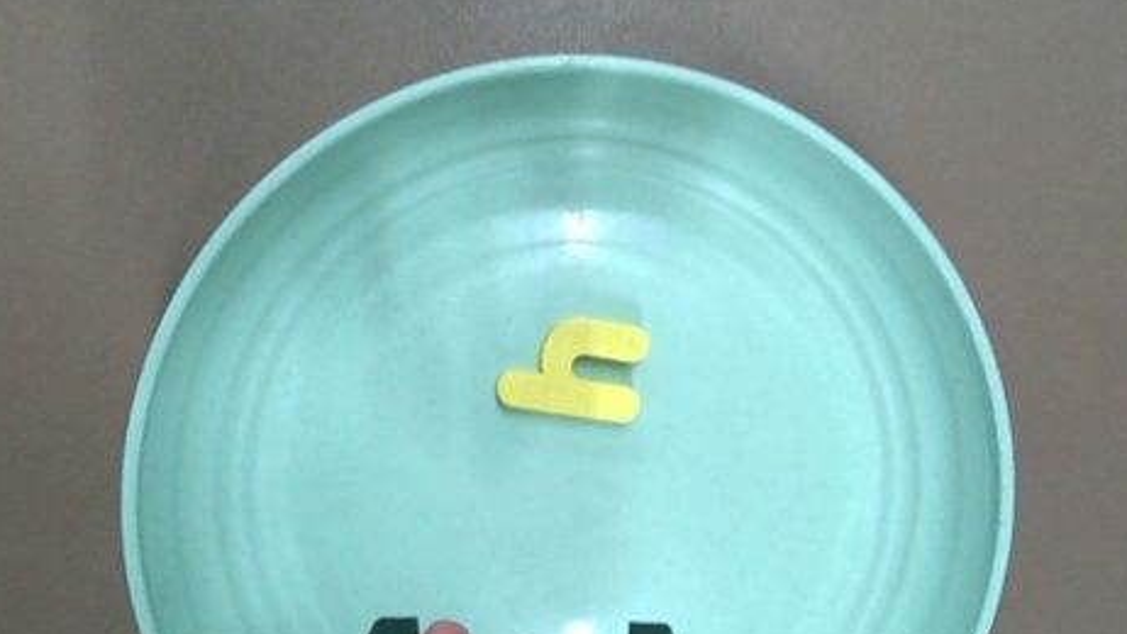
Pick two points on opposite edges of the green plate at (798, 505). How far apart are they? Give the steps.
True span ~ 19.2 cm
Opposite edges: (137, 397), (1007, 429)
Span in the image = sqrt((1007 - 137)**2 + (429 - 397)**2) = 871 px
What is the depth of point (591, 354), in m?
0.222
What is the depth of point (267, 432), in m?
0.220
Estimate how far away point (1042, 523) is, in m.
0.248
